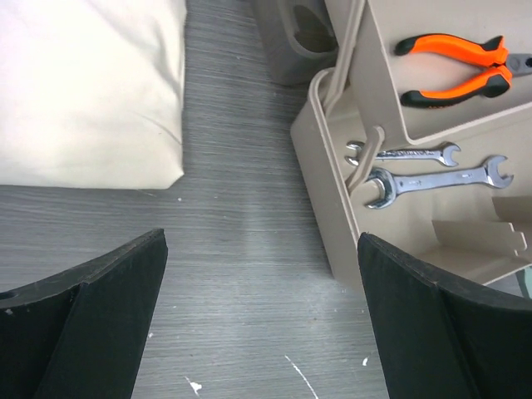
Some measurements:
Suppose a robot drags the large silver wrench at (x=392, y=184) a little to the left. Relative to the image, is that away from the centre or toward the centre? Toward the centre
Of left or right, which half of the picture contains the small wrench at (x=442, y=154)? Right
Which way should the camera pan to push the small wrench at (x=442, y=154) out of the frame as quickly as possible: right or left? Left
